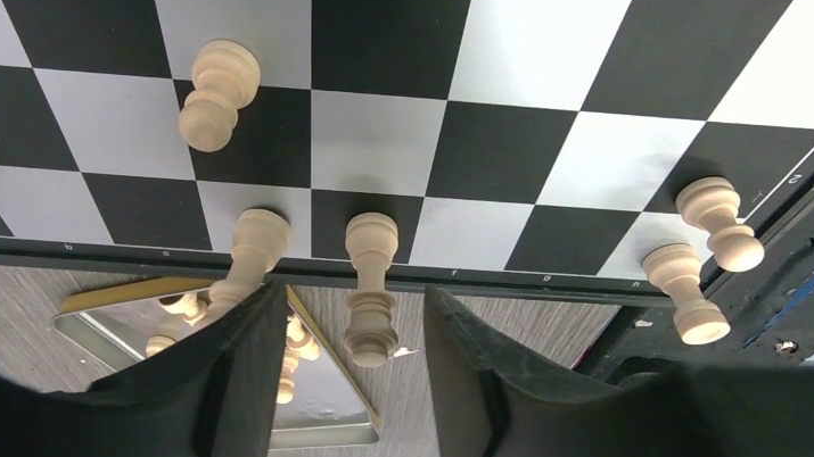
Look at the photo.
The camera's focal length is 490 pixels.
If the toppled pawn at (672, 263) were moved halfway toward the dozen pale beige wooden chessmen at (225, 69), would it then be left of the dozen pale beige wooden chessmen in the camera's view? No
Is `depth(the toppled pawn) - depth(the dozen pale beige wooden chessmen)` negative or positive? Positive
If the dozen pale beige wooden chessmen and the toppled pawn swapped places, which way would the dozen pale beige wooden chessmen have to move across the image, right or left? Right
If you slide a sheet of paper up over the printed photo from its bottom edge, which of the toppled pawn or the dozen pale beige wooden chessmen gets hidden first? The toppled pawn
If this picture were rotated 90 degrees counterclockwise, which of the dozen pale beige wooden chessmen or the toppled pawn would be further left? The dozen pale beige wooden chessmen
